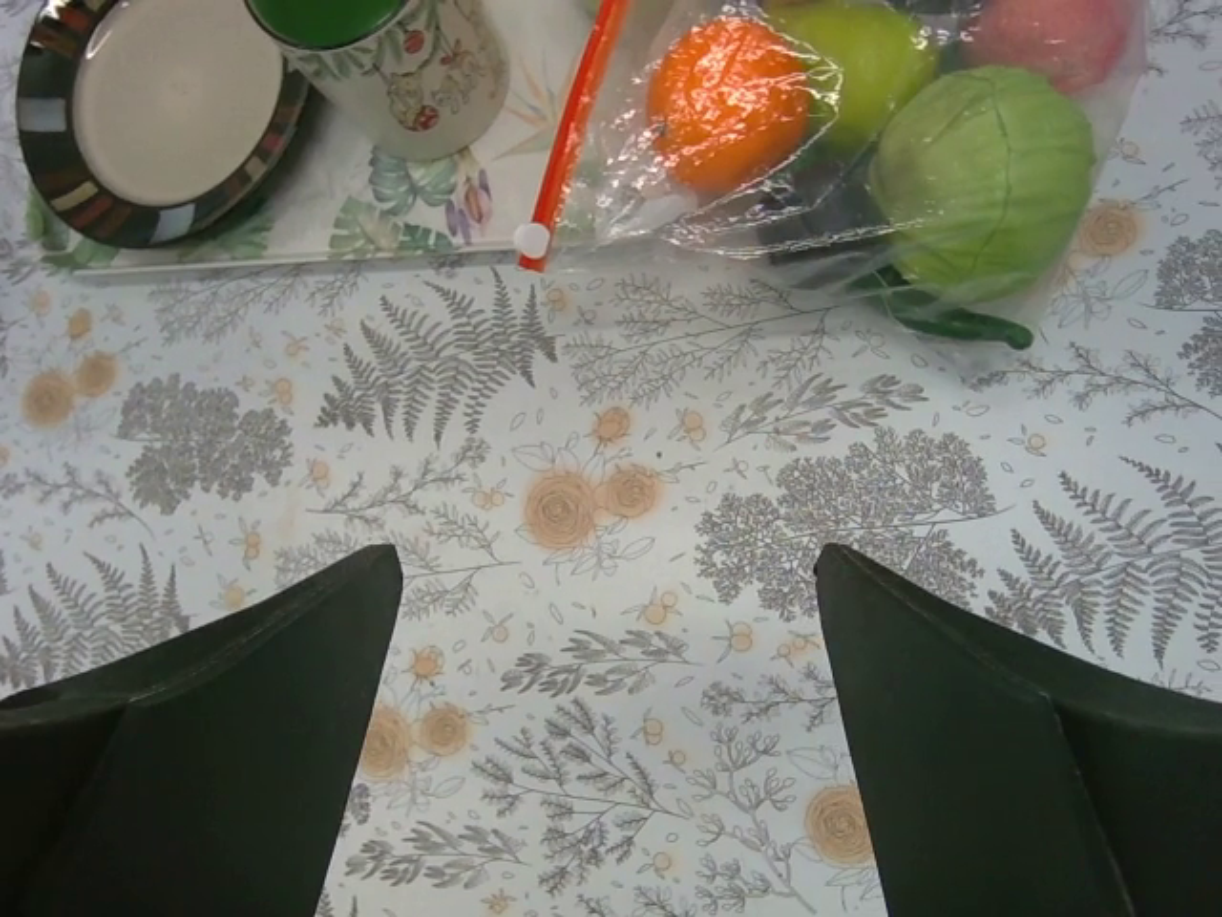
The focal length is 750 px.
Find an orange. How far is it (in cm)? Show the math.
Location: (728, 90)
Edge pixels: (655, 142), (800, 62)
Span in pixels = sqrt((800 - 655)**2 + (142 - 62)**2) = 166 px
True span ~ 7.4 cm
Distance = focal length * true span / span in pixels = 750 * 7.4 / 166 = 33.4 cm
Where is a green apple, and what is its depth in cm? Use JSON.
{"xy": [871, 52], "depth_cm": 33.8}
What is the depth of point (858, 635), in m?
0.123
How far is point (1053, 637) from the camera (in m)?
0.367
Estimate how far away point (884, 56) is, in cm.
33.7
